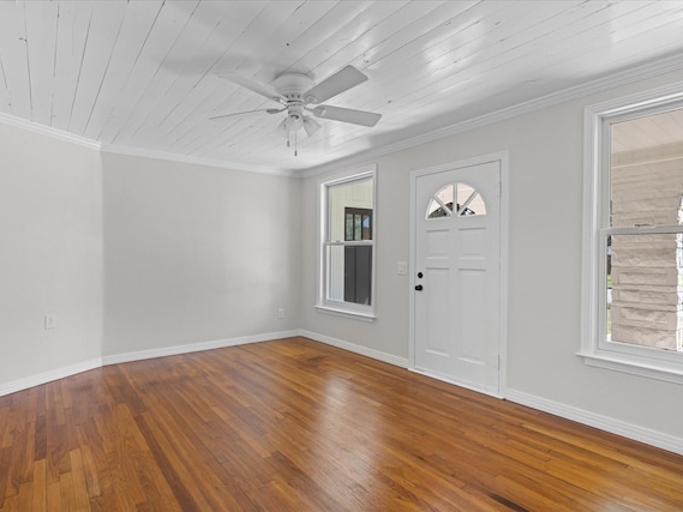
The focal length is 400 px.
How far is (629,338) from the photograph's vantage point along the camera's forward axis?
2.74 m

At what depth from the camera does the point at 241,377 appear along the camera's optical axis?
3824mm

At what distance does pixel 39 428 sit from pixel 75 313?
1480mm

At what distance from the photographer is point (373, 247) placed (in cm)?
459

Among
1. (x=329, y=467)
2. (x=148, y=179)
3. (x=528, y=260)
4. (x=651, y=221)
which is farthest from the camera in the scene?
(x=148, y=179)

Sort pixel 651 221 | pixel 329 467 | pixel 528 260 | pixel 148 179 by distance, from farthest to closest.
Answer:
pixel 148 179 > pixel 528 260 > pixel 651 221 > pixel 329 467

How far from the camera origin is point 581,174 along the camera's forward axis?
2870mm

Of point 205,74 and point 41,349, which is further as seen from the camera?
point 41,349

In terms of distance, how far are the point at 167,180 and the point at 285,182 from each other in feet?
5.33

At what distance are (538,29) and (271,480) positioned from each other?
277cm

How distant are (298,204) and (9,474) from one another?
4295 millimetres

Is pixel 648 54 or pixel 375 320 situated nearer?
pixel 648 54

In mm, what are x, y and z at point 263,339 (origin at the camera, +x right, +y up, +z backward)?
(-1071, -1147, -5374)

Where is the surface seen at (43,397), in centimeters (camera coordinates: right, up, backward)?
(-249, -118, -323)

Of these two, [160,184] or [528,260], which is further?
[160,184]

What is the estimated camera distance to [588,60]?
2.48 metres

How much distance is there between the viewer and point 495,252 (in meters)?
3.41

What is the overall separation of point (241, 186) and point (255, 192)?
7.9 inches

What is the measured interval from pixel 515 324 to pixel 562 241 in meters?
0.75

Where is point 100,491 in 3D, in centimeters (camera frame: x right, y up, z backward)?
(-123, -120, -197)

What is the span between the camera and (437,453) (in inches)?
94.7

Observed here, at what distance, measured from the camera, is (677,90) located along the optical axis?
2.46m

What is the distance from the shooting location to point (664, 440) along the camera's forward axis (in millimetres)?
2500
